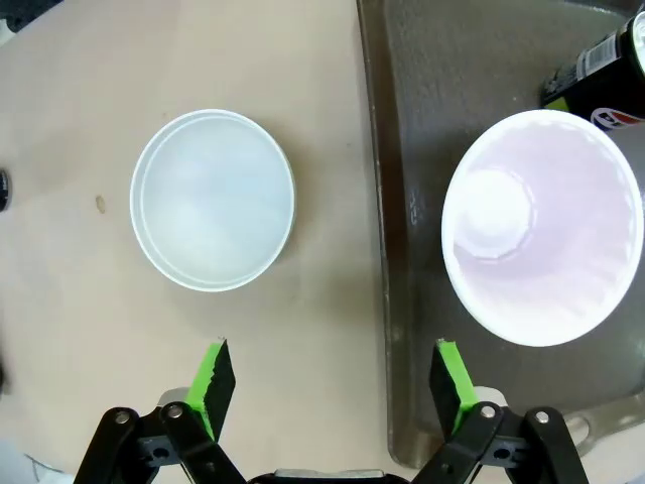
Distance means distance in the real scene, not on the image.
The vector from the point at 238,197 to the point at 128,300 has a length of 6 inches.
Along the camera's viewing axis, the point at 65,281 is 12 inches out.
The camera sees the point at 238,197 at a depth of 10 inches.
The real-world distance between the point at 65,281 and the point at 56,394 is approximately 6 inches.
Taking depth into account, the point at 263,248 and the point at 557,97 are 9 inches apart.
